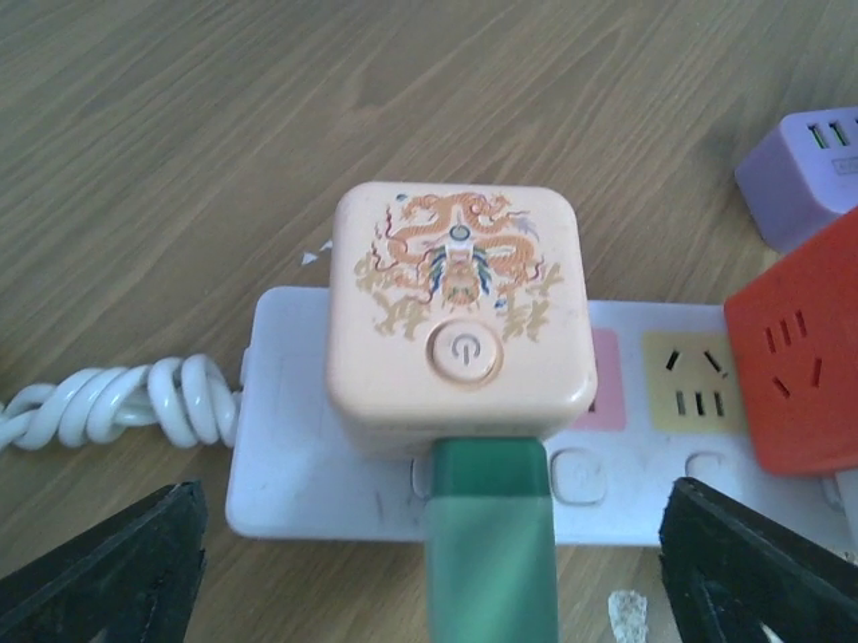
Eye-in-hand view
Relative to the gripper, where exactly is the cream cube socket: left/right, above/below, ahead/behind?
Answer:
0.6 centimeters right; 2.5 centimeters up; 2.3 centimeters forward
How far does the hand need to go straight ahead to be even with the white power strip?
Answer:
4.6 centimeters
how much to nudge the hand left or right for the white power strip
Answer:
3.7 centimeters left
